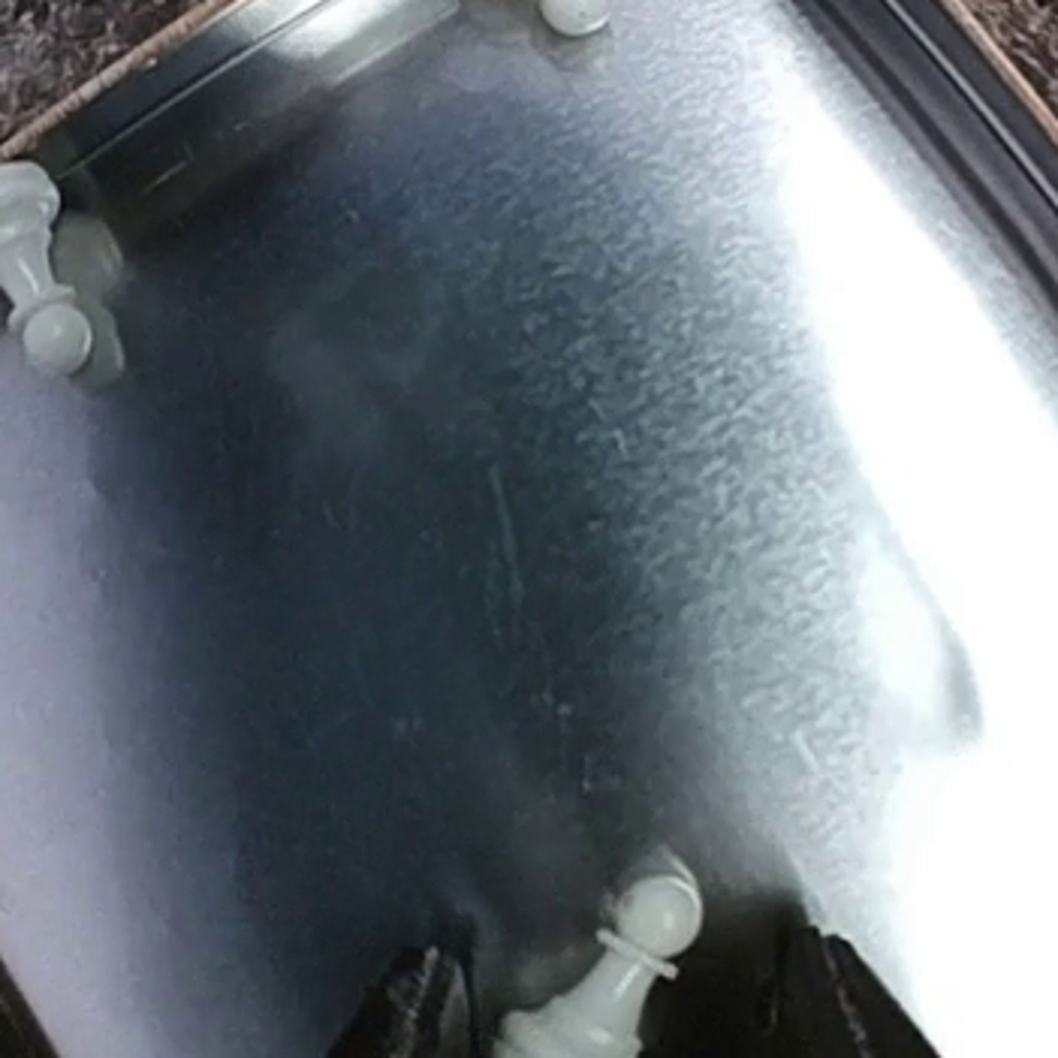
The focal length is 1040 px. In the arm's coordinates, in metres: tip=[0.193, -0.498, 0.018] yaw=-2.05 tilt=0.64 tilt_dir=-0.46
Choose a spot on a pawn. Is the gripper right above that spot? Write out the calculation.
Pawn: at (571, 1053)
Spot straight below the gripper: (626, 989)
Error right in the picture ≈ -0.005 m
Error up in the picture ≈ -0.005 m
Picture right, in the arm's axes = (cos(yaw), sin(yaw)) = (cos(-2.05), sin(-2.05)) = (-0.461, -0.887)
Picture up, in the arm's axes = (-sin(yaw), cos(yaw)) = (0.887, -0.461)
Move = error right * picture right + error up * picture up = -0.005 * (-0.461, -0.887) + (-0.005) * (0.887, -0.461) = (-0.002, 0.007) m
New position = tip + move = (0.193, -0.498) + (-0.002, 0.007) = (0.191, -0.491) m
Distance to move = sqrt((-0.002)^2 + 0.007^2) = 0.007 m
Lined up (within 0.02 m)? 0.007 < 0.02, so yes
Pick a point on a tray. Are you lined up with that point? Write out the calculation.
Tray: at (670, 429)
Spot straight below the gripper: (626, 989)
Error right in the picture ≈ 0.005 m
Error up in the picture ≈ 0.057 m
Picture right, in the arm's axes = (cos(yaw), sin(yaw)) = (cos(-2.05), sin(-2.05)) = (-0.461, -0.887)
Picture up, in the arm's axes = (-sin(yaw), cos(yaw)) = (0.887, -0.461)
Move = error right * picture right + error up * picture up = 0.005 * (-0.461, -0.887) + 0.057 * (0.887, -0.461) = (0.048, -0.031) m
New position = tip + move = (0.193, -0.498) + (0.048, -0.031) = (0.241, -0.529) m
Distance to move = sqrt(0.048^2 + (-0.031)^2) = 0.057 m
Lined up (within 0.02 m)? 0.057 >= 0.02, so no
